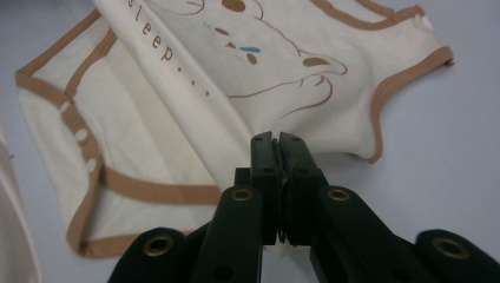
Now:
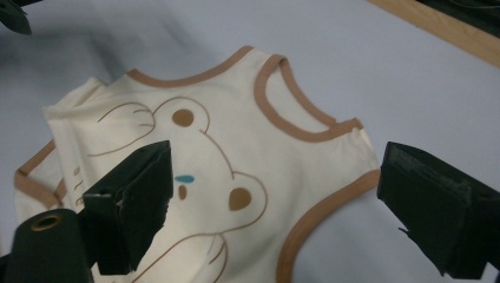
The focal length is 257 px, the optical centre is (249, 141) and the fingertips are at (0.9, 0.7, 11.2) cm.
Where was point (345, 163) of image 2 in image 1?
[412, 44]
